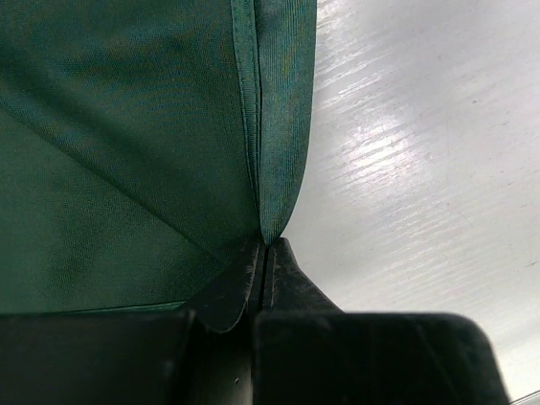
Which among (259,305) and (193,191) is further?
(193,191)

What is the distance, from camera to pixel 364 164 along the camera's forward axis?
0.149 m

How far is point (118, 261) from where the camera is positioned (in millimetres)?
155

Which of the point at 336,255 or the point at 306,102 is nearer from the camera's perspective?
the point at 306,102

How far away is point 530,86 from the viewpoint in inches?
5.60

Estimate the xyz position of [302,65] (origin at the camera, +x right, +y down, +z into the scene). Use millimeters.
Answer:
(12, -49, 134)

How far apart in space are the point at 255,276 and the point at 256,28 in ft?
0.280

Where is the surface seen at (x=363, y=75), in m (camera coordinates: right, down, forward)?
(0.035, -0.048, 0.139)

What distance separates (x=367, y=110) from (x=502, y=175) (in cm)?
6.6

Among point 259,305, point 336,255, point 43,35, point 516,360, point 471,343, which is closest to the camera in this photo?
point 471,343

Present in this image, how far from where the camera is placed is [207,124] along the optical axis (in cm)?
13.9

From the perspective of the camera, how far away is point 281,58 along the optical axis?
0.132m

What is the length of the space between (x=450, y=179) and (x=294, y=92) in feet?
0.245

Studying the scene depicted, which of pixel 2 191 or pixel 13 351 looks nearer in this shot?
pixel 13 351

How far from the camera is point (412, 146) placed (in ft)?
0.485

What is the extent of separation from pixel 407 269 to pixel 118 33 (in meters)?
0.147

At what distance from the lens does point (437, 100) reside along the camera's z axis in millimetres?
143

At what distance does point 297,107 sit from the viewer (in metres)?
0.138

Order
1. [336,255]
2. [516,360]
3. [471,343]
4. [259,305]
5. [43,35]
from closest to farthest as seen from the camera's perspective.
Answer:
[471,343] < [259,305] < [43,35] < [336,255] < [516,360]

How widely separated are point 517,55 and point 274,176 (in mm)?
104

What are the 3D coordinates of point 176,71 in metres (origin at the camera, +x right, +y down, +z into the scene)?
(-0.033, -0.046, 0.134)

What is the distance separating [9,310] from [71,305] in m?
0.025

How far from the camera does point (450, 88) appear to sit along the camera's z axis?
14.2 centimetres
